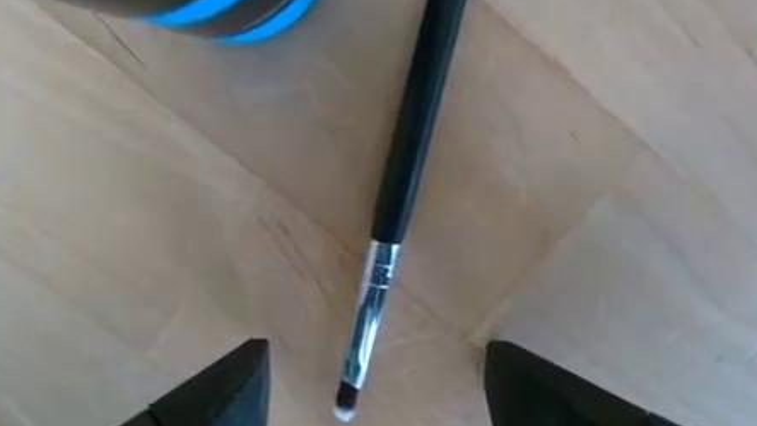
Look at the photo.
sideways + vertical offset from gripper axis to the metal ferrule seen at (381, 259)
Left by 0.001 metres, up by 0.022 metres
